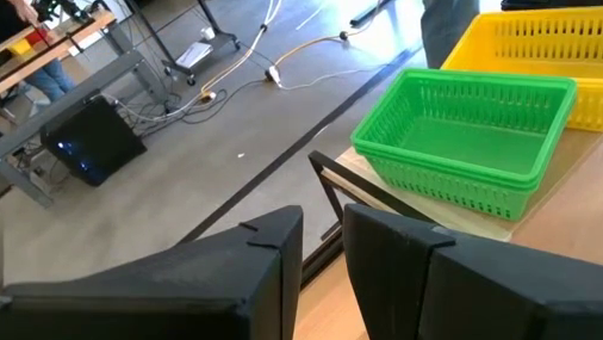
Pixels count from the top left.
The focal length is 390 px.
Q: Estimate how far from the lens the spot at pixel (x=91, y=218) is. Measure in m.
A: 2.00 m
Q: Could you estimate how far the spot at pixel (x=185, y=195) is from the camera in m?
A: 1.87 m
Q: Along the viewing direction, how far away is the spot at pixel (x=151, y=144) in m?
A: 2.31 m
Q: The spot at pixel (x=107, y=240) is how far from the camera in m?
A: 1.82 m
